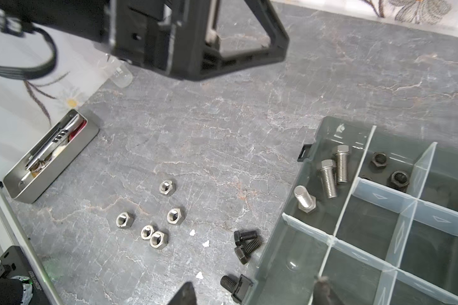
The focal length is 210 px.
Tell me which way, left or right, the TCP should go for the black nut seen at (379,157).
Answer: Right.
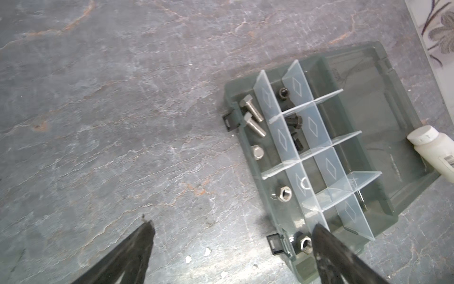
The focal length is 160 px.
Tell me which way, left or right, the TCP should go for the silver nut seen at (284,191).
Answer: Right.
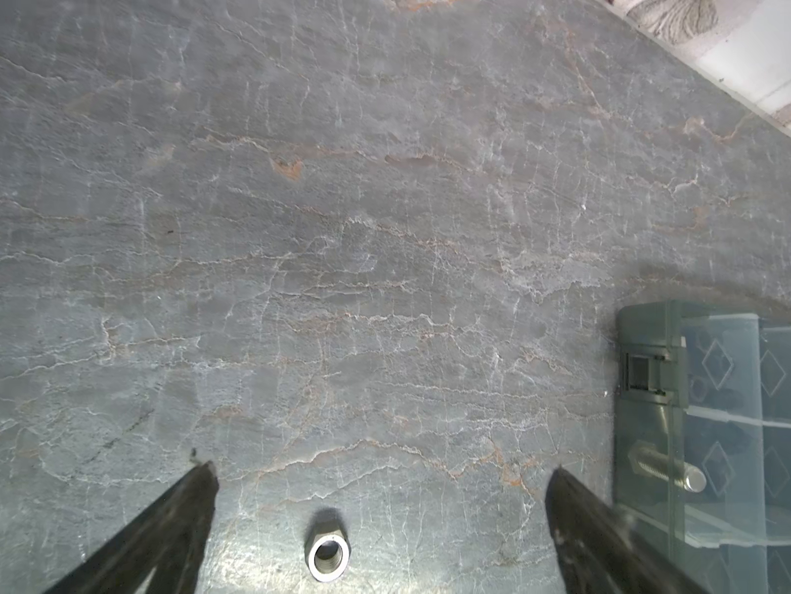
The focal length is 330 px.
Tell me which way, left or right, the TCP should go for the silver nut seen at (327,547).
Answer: Left.
